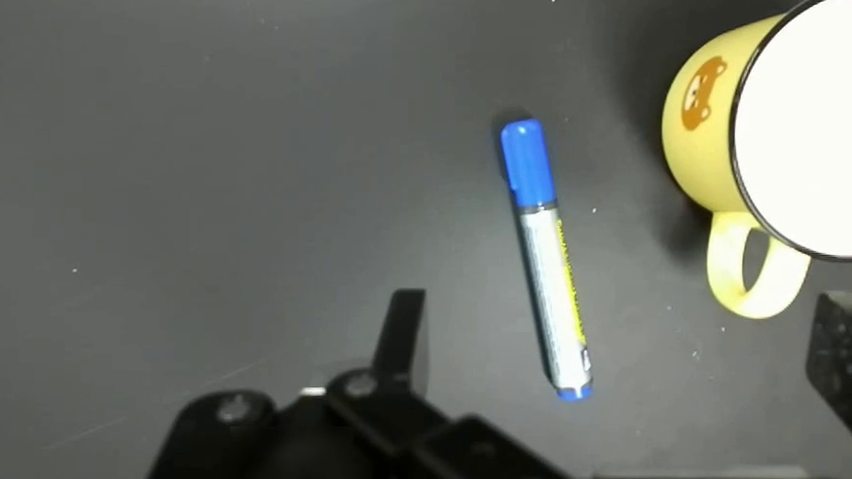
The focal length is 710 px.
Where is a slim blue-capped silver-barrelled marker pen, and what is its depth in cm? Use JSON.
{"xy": [549, 260], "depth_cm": 31.6}
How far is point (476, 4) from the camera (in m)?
0.309
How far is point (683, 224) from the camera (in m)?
0.337
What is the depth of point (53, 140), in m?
0.297
